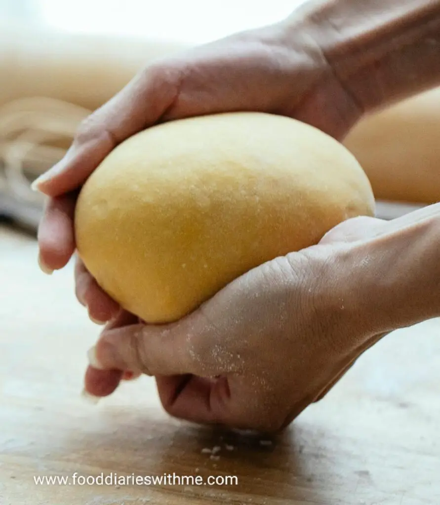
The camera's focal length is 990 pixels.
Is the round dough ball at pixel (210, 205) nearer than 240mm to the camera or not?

No

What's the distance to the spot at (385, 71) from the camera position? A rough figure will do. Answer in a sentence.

Seen from the camera, the spot at (385, 71) lies at a depth of 562mm.

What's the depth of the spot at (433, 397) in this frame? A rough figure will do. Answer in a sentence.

The spot at (433, 397) lies at roughly 528mm from the camera.

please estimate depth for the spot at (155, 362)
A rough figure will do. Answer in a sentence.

Measured from the camera, the spot at (155, 362) is 468mm away.

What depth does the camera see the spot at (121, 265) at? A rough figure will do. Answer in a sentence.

Along the camera's viewing axis, the spot at (121, 265) is 453mm out.

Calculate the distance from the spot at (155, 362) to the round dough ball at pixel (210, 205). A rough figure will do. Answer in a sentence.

The direct distance between the spot at (155, 362) and the round dough ball at pixel (210, 205) works out to 82mm.

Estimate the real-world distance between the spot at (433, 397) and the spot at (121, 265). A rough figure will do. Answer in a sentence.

In the real scene, the spot at (433, 397) and the spot at (121, 265) are separated by 190mm, point to point.

